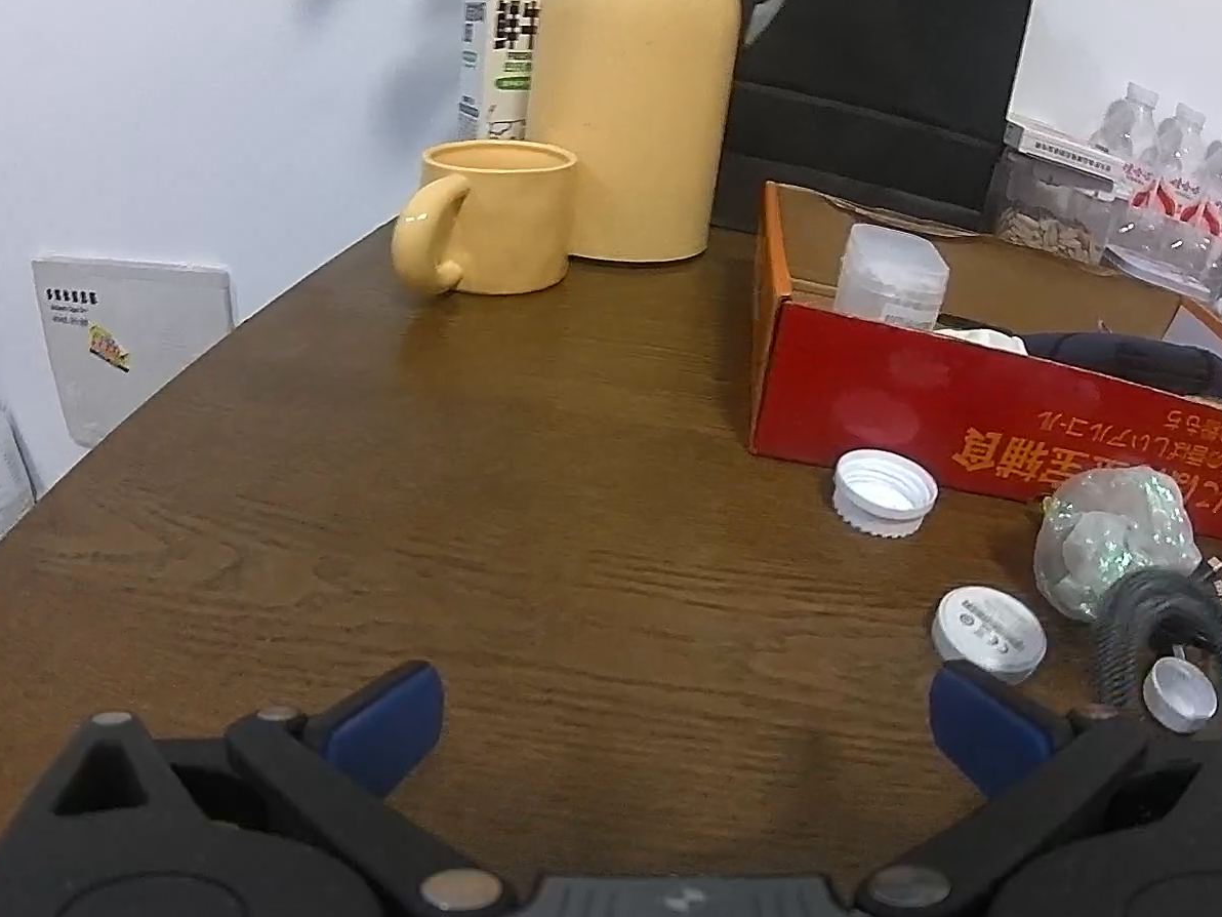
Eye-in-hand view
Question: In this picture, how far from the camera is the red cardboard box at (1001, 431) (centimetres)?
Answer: Close to 30.1 cm.

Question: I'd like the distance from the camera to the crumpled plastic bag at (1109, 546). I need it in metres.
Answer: 0.237 m.

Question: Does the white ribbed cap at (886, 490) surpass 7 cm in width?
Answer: No.

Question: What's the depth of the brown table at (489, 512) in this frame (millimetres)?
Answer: About 268 mm.

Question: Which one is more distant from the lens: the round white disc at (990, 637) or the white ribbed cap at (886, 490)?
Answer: The white ribbed cap.

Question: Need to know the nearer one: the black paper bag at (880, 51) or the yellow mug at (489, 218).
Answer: Should be the yellow mug.

